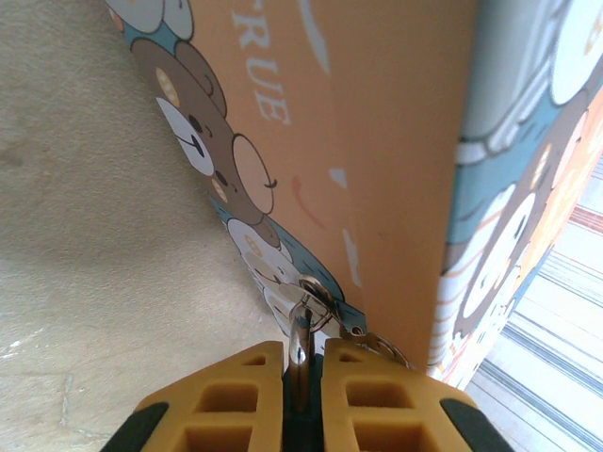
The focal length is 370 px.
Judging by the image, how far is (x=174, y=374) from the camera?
0.15m

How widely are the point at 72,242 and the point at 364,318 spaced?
0.249 feet

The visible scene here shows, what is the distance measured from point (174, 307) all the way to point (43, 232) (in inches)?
2.07

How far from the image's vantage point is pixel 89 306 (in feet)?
0.35

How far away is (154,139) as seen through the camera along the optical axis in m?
0.10

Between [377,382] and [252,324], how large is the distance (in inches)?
4.08

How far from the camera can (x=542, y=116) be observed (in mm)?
46

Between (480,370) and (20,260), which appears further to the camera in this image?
(480,370)

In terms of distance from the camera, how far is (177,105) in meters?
0.08

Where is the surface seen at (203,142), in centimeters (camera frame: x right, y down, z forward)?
(-2.0, -1.8, 7.9)

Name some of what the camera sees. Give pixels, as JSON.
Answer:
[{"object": "rings", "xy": [320, 295]}]

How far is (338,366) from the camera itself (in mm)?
76

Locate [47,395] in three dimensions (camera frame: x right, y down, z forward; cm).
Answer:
(-7.6, 5.1, 11.1)

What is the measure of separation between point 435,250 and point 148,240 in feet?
0.29

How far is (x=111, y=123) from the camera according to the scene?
88 mm

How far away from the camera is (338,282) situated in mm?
74

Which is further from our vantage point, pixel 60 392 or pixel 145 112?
pixel 60 392

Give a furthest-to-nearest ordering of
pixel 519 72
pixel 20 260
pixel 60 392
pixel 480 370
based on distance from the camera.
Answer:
pixel 480 370, pixel 60 392, pixel 20 260, pixel 519 72
